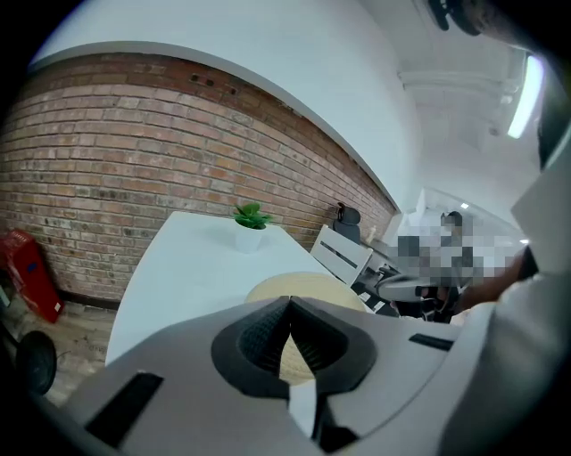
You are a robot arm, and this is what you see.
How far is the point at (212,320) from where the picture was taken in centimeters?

6.7 cm

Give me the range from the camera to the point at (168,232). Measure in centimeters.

37.8 cm

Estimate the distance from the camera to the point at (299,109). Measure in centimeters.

56.3 cm

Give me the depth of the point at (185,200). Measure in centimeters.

54.9 cm

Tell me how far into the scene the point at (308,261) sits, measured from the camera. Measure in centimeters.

55.2 cm

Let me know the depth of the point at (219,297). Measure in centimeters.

25.9 cm

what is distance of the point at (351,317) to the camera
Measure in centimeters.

7.0 cm

